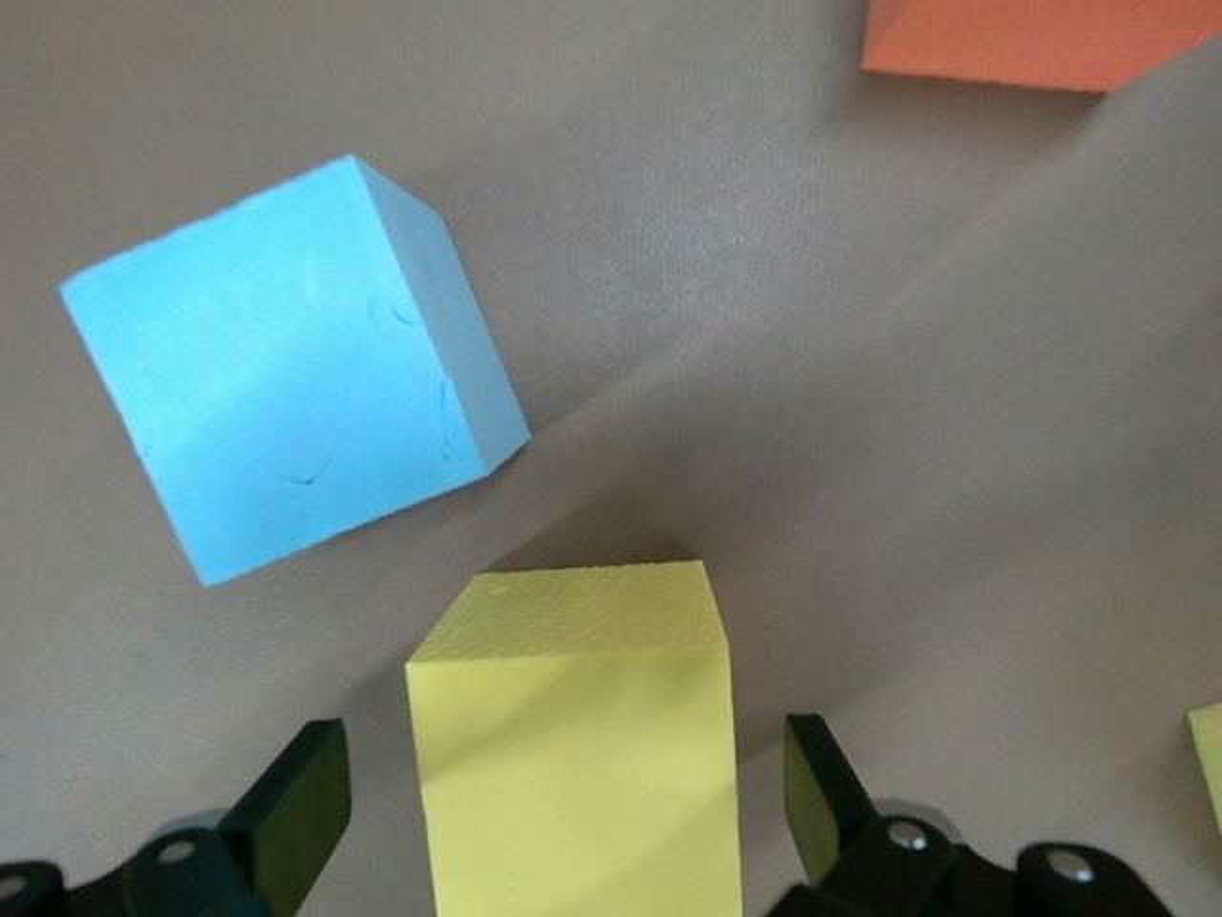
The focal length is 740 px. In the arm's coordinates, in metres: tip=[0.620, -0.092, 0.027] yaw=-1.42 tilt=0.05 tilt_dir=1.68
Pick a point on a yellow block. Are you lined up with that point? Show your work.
Yellow block: at (573, 726)
Going straight down, the gripper lands at: (566, 730)
Offset right in the image ≈ 0.004 m
Offset up in the image ≈ 0.014 m
Image right, in the arm's axes = (cos(yaw), sin(yaw)) = (cos(-1.42), sin(-1.42)) = (0.150, -0.989)
Image up, in the arm's axes = (-sin(yaw), cos(yaw)) = (0.989, 0.150)
Move = offset right × image right + offset up × image up = 0.004 × (0.150, -0.989) + 0.014 × (0.989, 0.150) = (0.014, -0.002) m
New position = tip + move = (0.620, -0.092) + (0.014, -0.002) = (0.634, -0.094) m
Length of the move = √(0.014² + (-0.002)²) = 0.014 m
Lined up (within 0.02 m)? 0.014 < 0.02, so yes
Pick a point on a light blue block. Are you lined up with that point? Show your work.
Light blue block: at (287, 365)
Going straight down, the gripper lands at: (566, 730)
Offset right in the image ≈ -0.045 m
Offset up in the image ≈ 0.081 m
Image right, in the arm's axes = (cos(yaw), sin(yaw)) = (cos(-1.42), sin(-1.42)) = (0.150, -0.989)
Image up, in the arm's axes = (-sin(yaw), cos(yaw)) = (0.989, 0.150)
Move = offset right × image right + offset up × image up = -0.045 × (0.150, -0.989) + 0.081 × (0.989, 0.150) = (0.073, 0.057) m
New position = tip + move = (0.620, -0.092) + (0.073, 0.057) = (0.693, -0.035) m
Length of the move = √(0.073² + 0.057²) = 0.093 m
Lined up (within 0.02 m)? 0.093 ≥ 0.02, so no
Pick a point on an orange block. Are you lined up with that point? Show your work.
Orange block: at (1032, 39)
Going straight down, the gripper lands at: (566, 730)
Offset right in the image ≈ 0.093 m
Offset up in the image ≈ 0.143 m
Image right, in the arm's axes = (cos(yaw), sin(yaw)) = (cos(-1.42), sin(-1.42)) = (0.150, -0.989)
Image up, in the arm's axes = (-sin(yaw), cos(yaw)) = (0.989, 0.150)
Move = offset right × image right + offset up × image up = 0.093 × (0.150, -0.989) + 0.143 × (0.989, 0.150) = (0.155, -0.071) m
New position = tip + move = (0.620, -0.092) + (0.155, -0.071) = (0.775, -0.163) m
Length of the move = √(0.155² + (-0.071)²) = 0.170 m
Lined up (within 0.02 m)? 0.170 ≥ 0.02, so no
